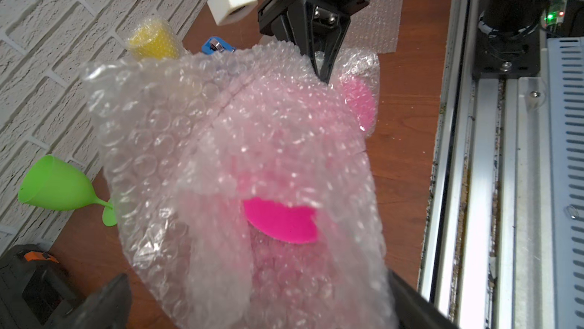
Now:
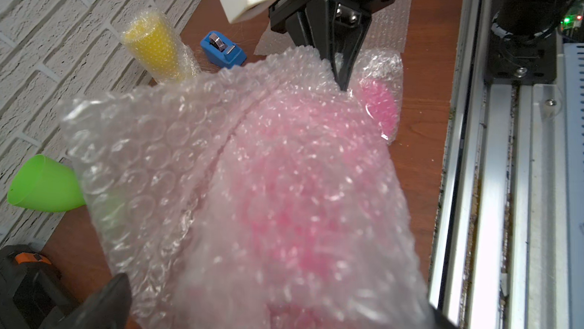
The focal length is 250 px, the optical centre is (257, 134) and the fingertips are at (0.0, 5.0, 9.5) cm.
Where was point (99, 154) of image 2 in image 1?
[113, 111]
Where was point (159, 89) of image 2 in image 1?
[163, 61]
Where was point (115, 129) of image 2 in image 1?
[126, 91]
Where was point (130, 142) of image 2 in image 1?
[138, 104]
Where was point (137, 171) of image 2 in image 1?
[143, 131]
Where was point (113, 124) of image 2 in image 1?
[125, 86]
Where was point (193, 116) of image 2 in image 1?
[191, 89]
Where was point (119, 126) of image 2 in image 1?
[130, 89]
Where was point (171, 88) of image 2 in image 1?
[172, 62]
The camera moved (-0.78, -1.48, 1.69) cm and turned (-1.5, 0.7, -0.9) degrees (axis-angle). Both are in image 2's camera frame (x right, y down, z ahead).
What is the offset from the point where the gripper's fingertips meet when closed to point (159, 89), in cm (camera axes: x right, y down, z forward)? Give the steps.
In image 1: (163, 61)
Lens distortion: small, but non-square pixels can throw off triangulation
Depth by eye ≈ 8.7 cm
Right of the camera = (x − centre x) × depth / focal length = (159 − 257) × 8.7 / 250 = -3.4 cm
Down from the camera = (y − centre y) × depth / focal length = (89 − 134) × 8.7 / 250 = -1.6 cm
Offset = (right, down, depth) − fingertips = (-3.4, -1.6, 8.7) − (0.0, 5.0, 9.5) = (-3.4, -6.6, -0.8) cm
Between the fingers? no
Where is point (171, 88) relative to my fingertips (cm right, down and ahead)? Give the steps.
In image 1: (172, 62)
Lens distortion: small, but non-square pixels can throw off triangulation
Depth by eye ≈ 8.8 cm
Right of the camera = (x − centre x) × depth / focal length = (171 − 257) × 8.8 / 250 = -3.0 cm
Down from the camera = (y − centre y) × depth / focal length = (88 − 134) × 8.8 / 250 = -1.6 cm
Offset = (right, down, depth) − fingertips = (-3.0, -1.6, 8.8) − (0.0, 5.0, 9.5) = (-3.0, -6.6, -0.7) cm
Between the fingers? no
